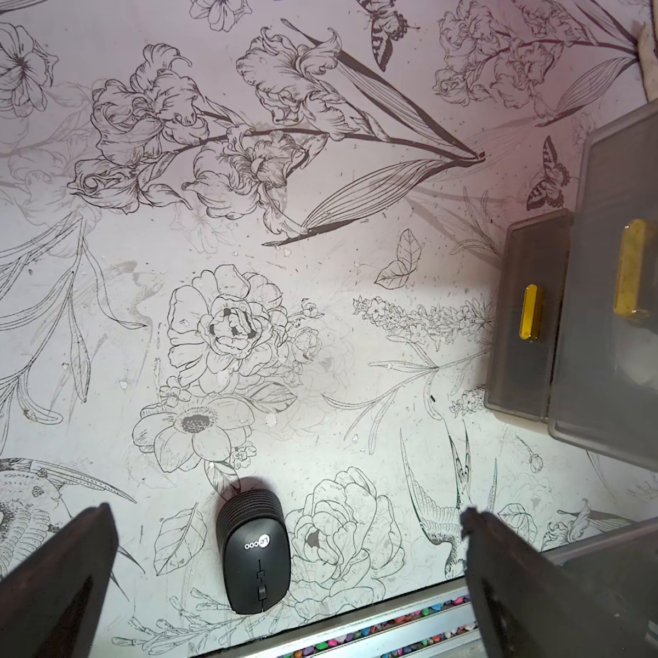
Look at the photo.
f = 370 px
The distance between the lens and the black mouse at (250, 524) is 29.8 centimeters.
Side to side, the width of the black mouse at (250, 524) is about 5.7 centimeters.
